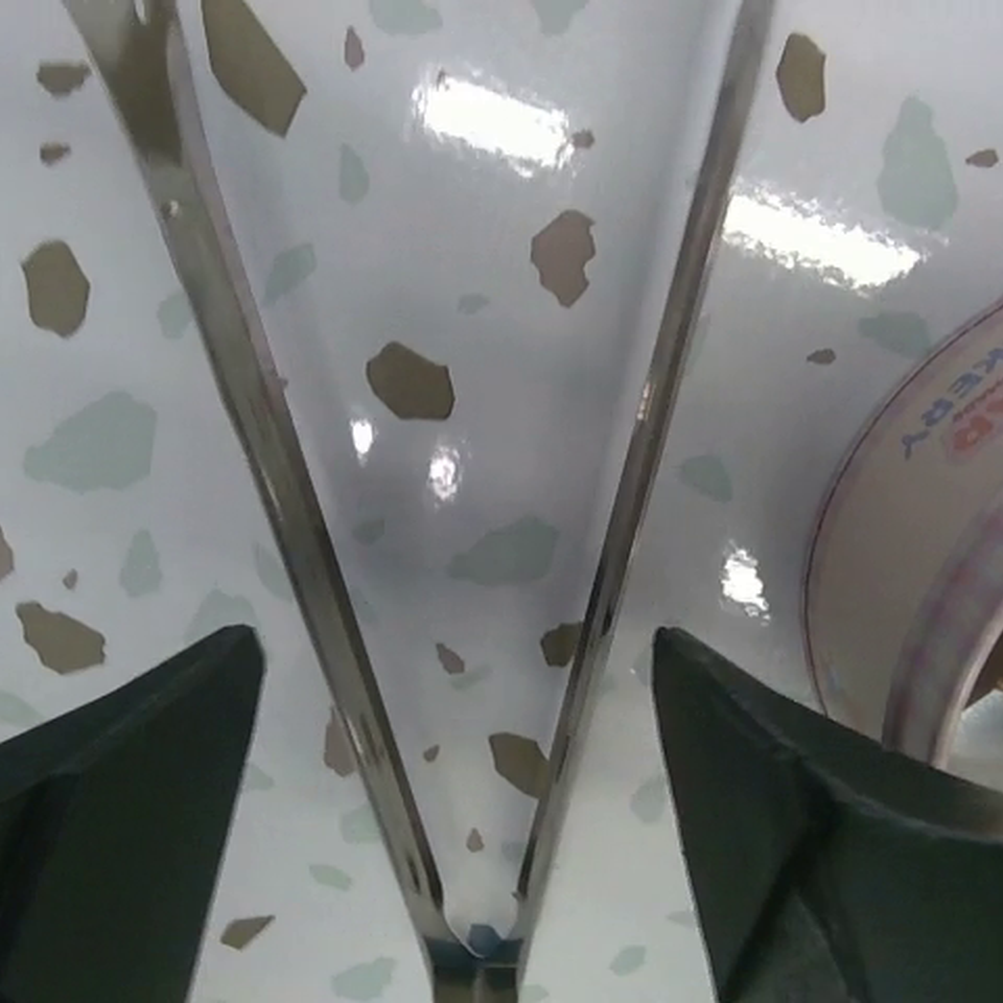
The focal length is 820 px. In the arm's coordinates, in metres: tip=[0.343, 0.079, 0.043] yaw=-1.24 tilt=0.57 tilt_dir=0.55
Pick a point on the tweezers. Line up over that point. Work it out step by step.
Tweezers: at (134, 36)
Going straight down, the gripper lands at: (476, 583)
Offset right in the picture ≈ -0.064 m
Offset up in the picture ≈ 0.107 m
Picture right, in the arm's axes = (cos(yaw), sin(yaw)) = (cos(-1.24), sin(-1.24)) = (0.325, -0.946)
Picture up, in the arm's axes = (-sin(yaw), cos(yaw)) = (0.946, 0.325)
Move = offset right × picture right + offset up × picture up = -0.064 × (0.325, -0.946) + 0.107 × (0.946, 0.325) = (0.080, 0.095) m
Goal = tip + move = (0.343, 0.079) + (0.080, 0.095) = (0.423, 0.174) m
Length of the move = √(0.080² + 0.095²) = 0.124 m
Lined up to begin with (within 0.02 m)? 0.124 ≥ 0.02, so no
